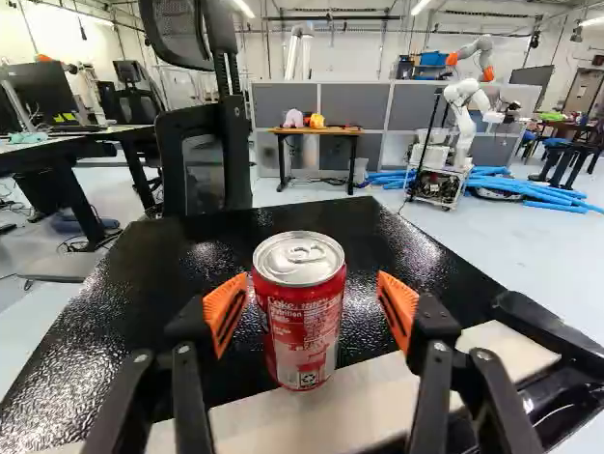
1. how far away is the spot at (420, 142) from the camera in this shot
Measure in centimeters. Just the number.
246.2
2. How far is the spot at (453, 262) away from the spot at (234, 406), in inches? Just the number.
11.6
